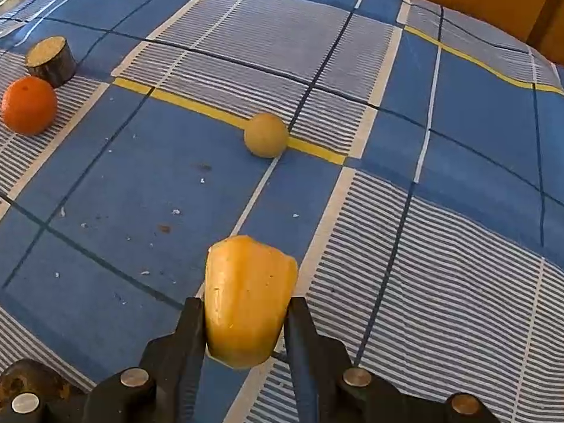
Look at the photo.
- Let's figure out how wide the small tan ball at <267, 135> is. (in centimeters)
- That'd be about 2.3cm.
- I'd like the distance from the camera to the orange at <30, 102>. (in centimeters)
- It's roughly 19.0cm from the lens.
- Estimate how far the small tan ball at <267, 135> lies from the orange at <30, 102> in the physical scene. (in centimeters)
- Close to 14.7cm.
